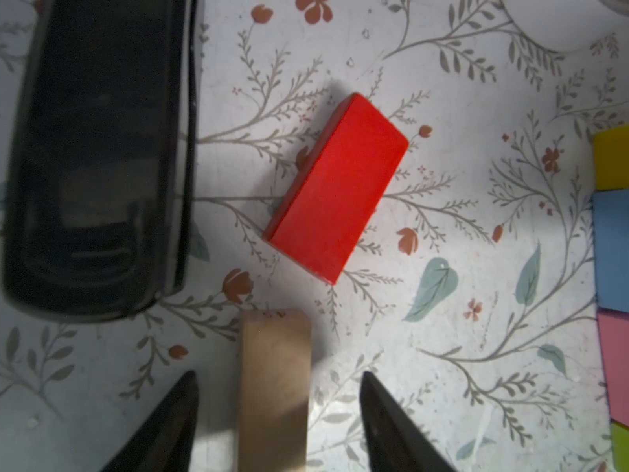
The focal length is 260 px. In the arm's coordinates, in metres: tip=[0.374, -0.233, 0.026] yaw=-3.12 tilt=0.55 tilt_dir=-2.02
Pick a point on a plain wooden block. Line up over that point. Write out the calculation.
Plain wooden block: at (276, 331)
Spot straight below the gripper: (277, 385)
Offset right in the picture ~ -0.002 m
Offset up in the picture ~ 0.020 m
Picture right, in the arm's axes = (cos(yaw), sin(yaw)) = (cos(-3.12), sin(-3.12)) = (-1.000, -0.022)
Picture up, in the arm's axes = (-sin(yaw), cos(yaw)) = (0.022, -1.000)
Move = offset right * picture right + offset up * picture up = -0.002 * (-1.000, -0.022) + 0.020 * (0.022, -1.000) = (0.002, -0.020) m
Target = tip + move = (0.374, -0.233) + (0.002, -0.020) = (0.376, -0.253) m
Length of the move = sqrt(0.002**2 + (-0.020)**2) = 0.02010 m
Already lined up (within 0.02 m)? 0.02010 >= 0.02, so no
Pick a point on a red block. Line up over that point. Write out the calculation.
Red block: at (331, 199)
Spot straight below the gripper: (277, 385)
Offset right in the picture ~ 0.017 m
Offset up in the picture ~ 0.062 m
Picture right, in the arm's axes = (cos(yaw), sin(yaw)) = (cos(-3.12), sin(-3.12)) = (-1.000, -0.022)
Picture up, in the arm's axes = (-sin(yaw), cos(yaw)) = (0.022, -1.000)
Move = offset right * picture right + offset up * picture up = 0.017 * (-1.000, -0.022) + 0.062 * (0.022, -1.000) = (-0.016, -0.062) m
Target = tip + move = (0.374, -0.233) + (-0.016, -0.062) = (0.358, -0.295) m
Length of the move = sqrt((-0.016)**2 + (-0.062)**2) = 0.064 m
Already lined up (within 0.02 m)? 0.064 >= 0.02, so no
